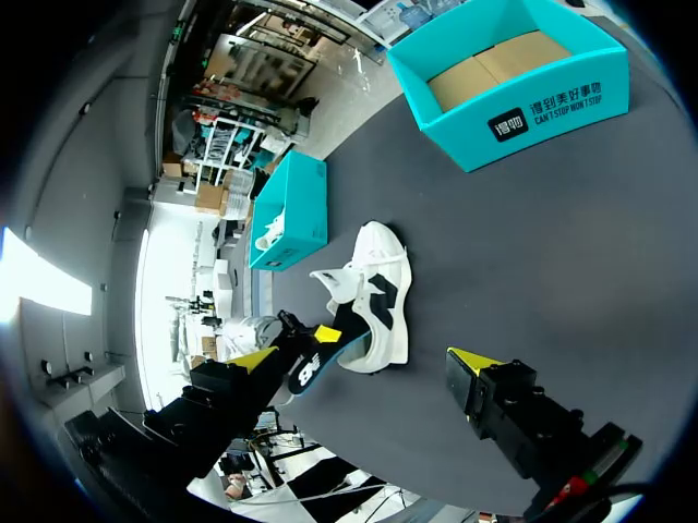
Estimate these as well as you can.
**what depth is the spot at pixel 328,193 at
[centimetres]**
67.3 cm

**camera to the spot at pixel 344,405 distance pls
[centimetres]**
53.1 cm

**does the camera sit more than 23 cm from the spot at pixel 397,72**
Yes

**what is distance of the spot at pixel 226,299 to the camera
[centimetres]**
183.2 cm

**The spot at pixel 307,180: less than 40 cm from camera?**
No

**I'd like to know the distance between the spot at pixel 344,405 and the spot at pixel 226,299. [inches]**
70.3 in

